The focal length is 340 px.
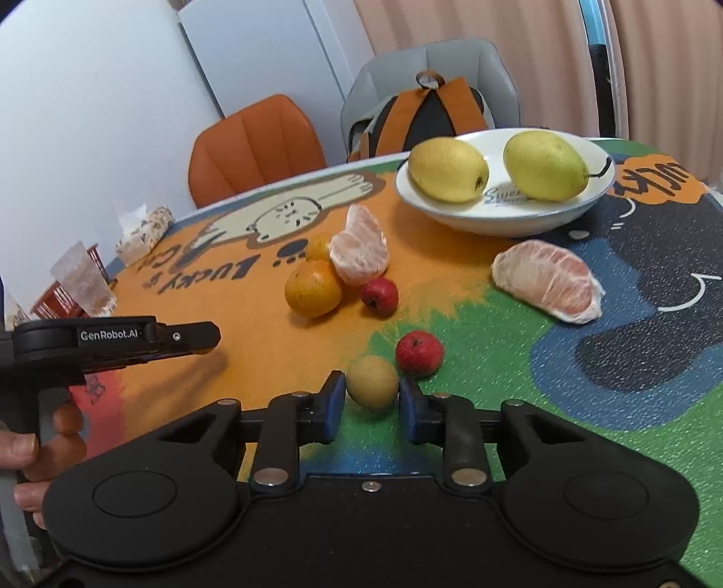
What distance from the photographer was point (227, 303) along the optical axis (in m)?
0.319

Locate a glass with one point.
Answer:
(83, 283)

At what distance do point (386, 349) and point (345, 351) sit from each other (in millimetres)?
29

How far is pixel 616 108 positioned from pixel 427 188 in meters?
1.498

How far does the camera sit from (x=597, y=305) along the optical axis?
16.6 cm

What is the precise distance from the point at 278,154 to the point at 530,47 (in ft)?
3.698

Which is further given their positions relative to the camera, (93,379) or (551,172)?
(93,379)

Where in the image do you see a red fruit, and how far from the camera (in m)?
(420, 353), 0.178 m

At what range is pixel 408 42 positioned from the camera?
1149 mm

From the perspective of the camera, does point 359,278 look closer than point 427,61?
Yes

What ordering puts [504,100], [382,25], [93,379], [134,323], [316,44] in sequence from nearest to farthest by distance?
1. [134,323]
2. [93,379]
3. [504,100]
4. [316,44]
5. [382,25]

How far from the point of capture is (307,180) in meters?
0.528

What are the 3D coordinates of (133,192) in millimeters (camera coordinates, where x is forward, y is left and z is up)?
(802, 724, 324)

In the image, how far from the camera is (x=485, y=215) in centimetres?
21.2

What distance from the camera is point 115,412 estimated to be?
25.0 centimetres

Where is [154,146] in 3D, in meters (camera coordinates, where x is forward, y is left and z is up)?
(0.856, 0.712, 0.497)

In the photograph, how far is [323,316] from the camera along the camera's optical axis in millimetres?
256

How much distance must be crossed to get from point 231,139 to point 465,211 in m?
1.047

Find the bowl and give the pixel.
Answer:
[452, 213]

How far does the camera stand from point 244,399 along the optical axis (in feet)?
0.710
